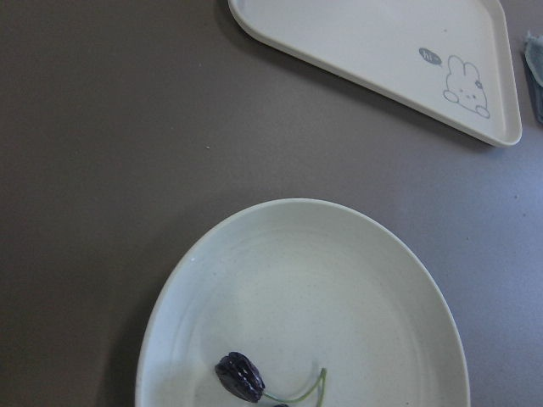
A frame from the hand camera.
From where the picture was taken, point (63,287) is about 8.2 in away.
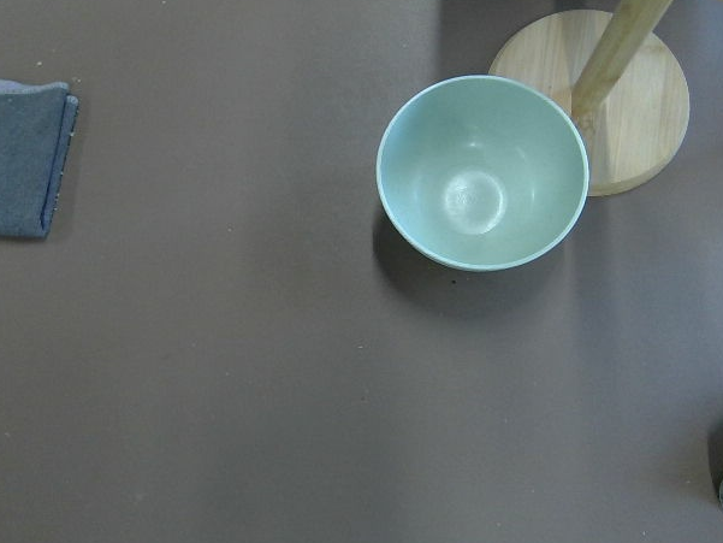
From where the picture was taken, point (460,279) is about 15.6 in away.
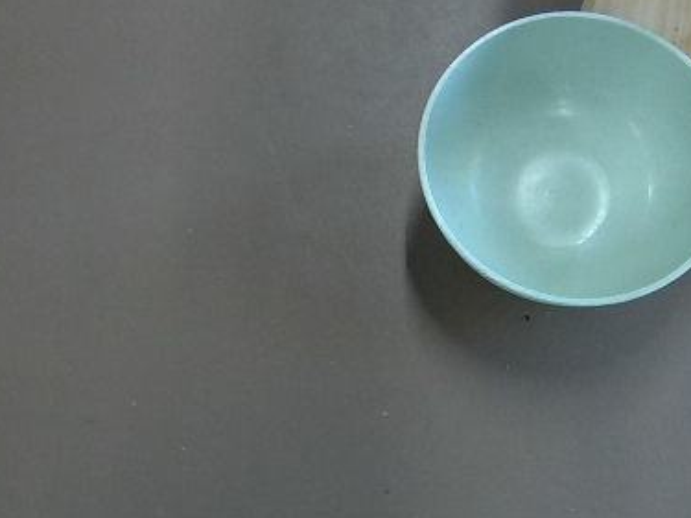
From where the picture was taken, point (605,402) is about 15.4 in away.
